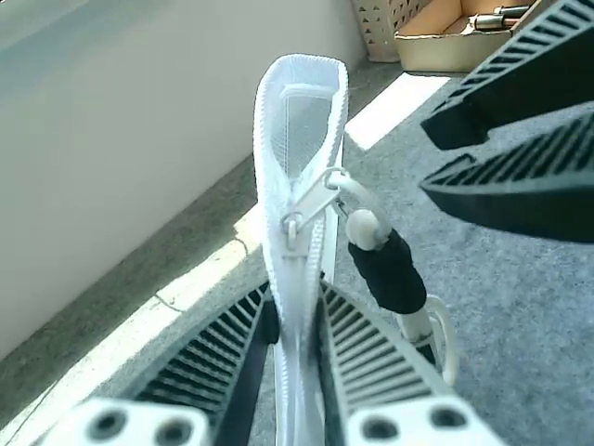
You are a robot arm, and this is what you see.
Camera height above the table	26.0 cm
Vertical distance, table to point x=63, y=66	18.4 cm
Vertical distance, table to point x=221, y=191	0.0 cm
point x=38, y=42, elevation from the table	21.1 cm
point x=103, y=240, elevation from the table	1.6 cm
